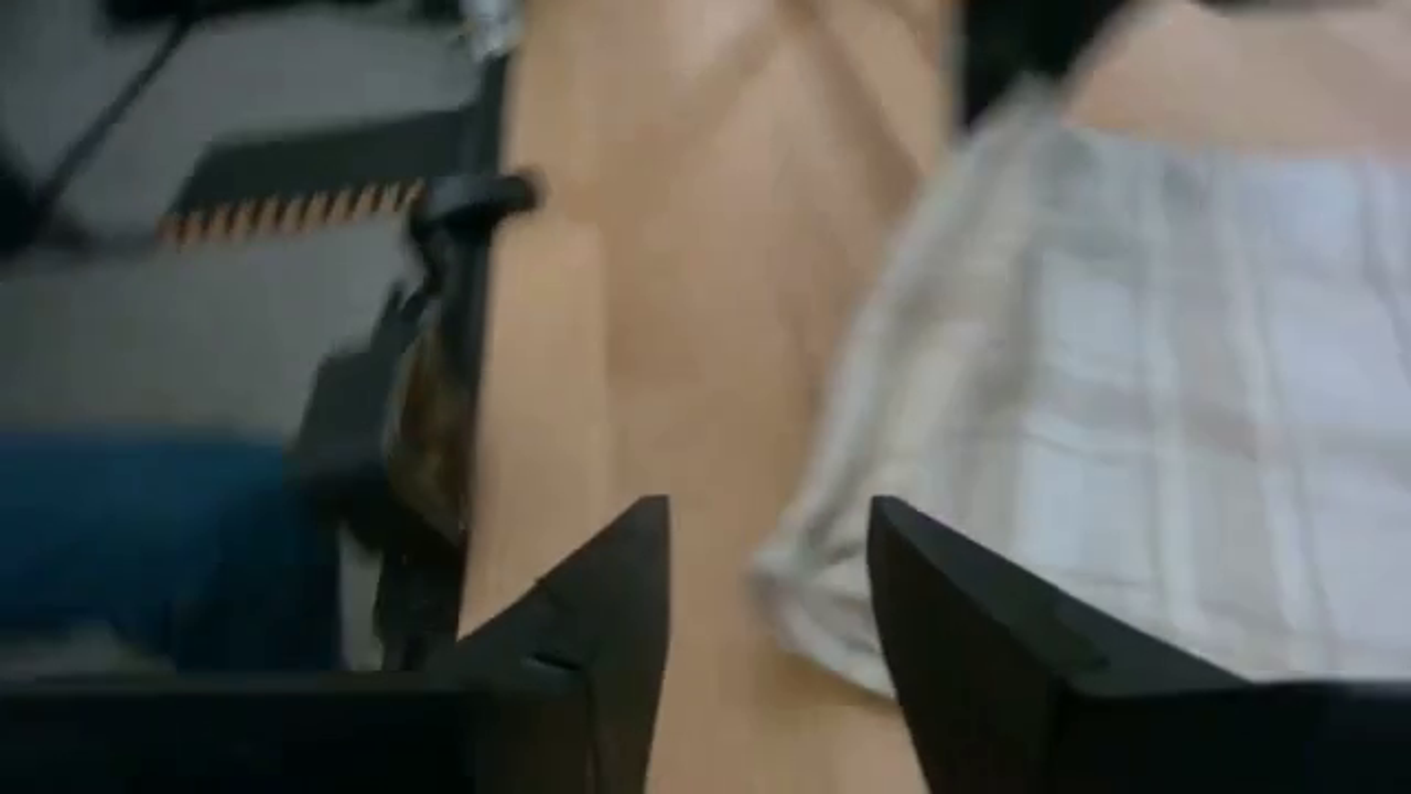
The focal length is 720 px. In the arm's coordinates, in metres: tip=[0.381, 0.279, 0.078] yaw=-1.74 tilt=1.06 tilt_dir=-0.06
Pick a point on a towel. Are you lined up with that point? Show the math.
Towel: pixel (1125, 398)
Where the gripper would land if lowered straight down: (820, 700)
Error right in the image ~ 0.101 m
Error up in the image ~ 0.084 m
Image right, in the arm's axes = (cos(yaw), sin(yaw)) = (cos(-1.74), sin(-1.74)) = (-0.168, -0.986)
Image up, in the arm's axes = (-sin(yaw), cos(yaw)) = (0.986, -0.168)
Move = error right * image right + error up * image up = 0.101 * (-0.168, -0.986) + 0.084 * (0.986, -0.168) = (0.066, -0.114) m
Goal = tip + move = (0.381, 0.279) + (0.066, -0.114) = (0.447, 0.165) m
Length of the move = sqrt(0.066**2 + (-0.114)**2) = 0.132 m
Lined up (within 0.02 m)? 0.132 >= 0.02, so no
